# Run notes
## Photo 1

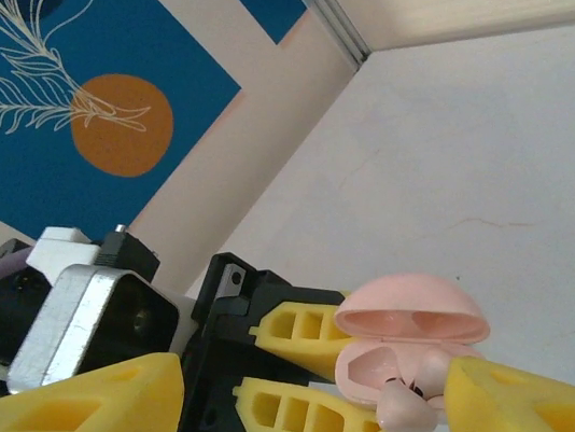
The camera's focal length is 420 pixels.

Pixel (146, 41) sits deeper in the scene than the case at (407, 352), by 55.7 cm.
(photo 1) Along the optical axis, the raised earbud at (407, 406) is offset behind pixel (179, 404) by 2.2 cm.
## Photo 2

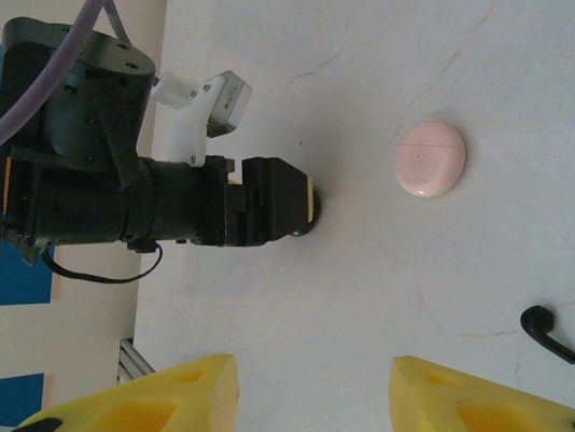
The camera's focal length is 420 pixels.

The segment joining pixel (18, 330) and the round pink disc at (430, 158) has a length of 74.3 cm.
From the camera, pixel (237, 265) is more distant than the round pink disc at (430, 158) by 22.4 cm.
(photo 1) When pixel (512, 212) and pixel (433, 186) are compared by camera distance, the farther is pixel (433, 186).
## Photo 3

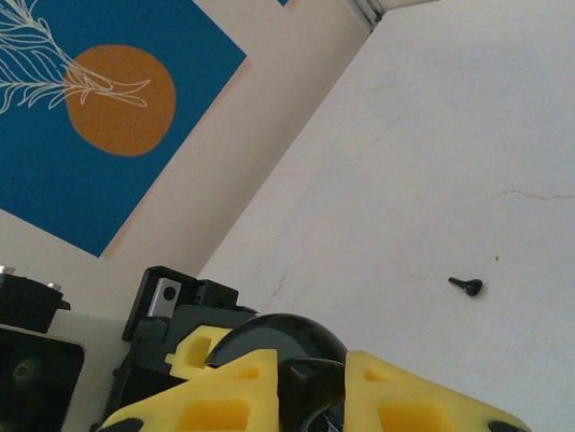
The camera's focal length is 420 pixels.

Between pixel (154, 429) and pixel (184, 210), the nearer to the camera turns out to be pixel (154, 429).
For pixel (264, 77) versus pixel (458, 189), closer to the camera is pixel (458, 189).
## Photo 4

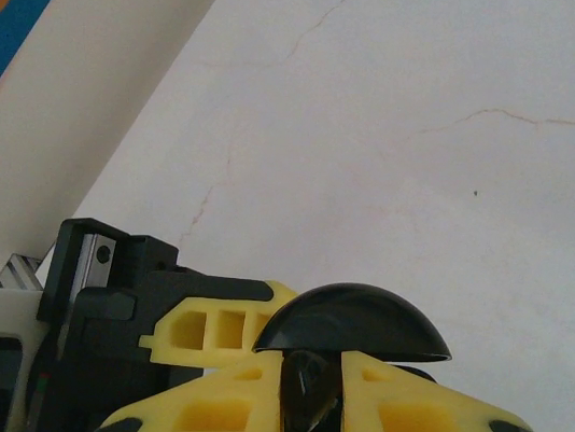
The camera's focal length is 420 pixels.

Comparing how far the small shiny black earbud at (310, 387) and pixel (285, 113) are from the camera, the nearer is the small shiny black earbud at (310, 387).
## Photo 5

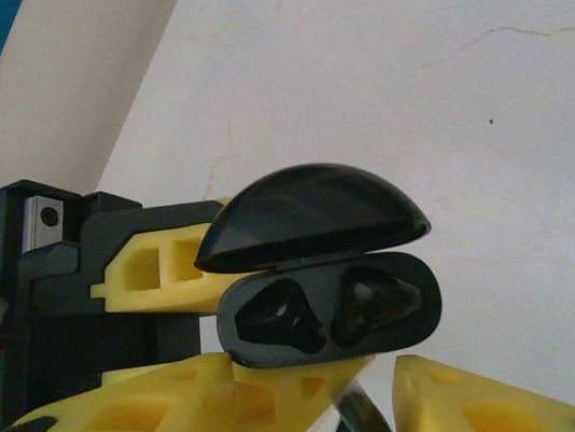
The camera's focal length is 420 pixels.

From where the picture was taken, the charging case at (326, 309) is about 8.6 cm away.
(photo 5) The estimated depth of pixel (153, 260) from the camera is 11.0 cm.
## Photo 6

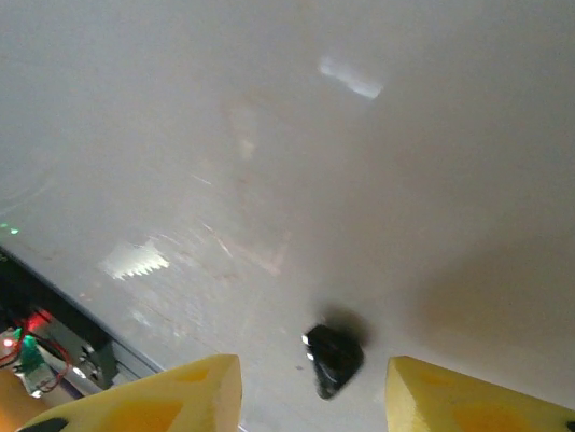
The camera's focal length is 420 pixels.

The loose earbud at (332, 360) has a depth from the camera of 10.4 cm.
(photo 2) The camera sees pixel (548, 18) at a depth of 23.0 cm.
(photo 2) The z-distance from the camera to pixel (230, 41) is 54.0 cm.
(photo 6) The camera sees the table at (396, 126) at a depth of 6.9 cm.
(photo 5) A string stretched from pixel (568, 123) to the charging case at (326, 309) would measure 25.3 cm.
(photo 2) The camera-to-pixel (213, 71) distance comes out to 57.2 cm.
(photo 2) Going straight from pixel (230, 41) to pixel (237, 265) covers 28.2 cm.
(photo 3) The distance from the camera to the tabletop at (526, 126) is 41.1 cm.
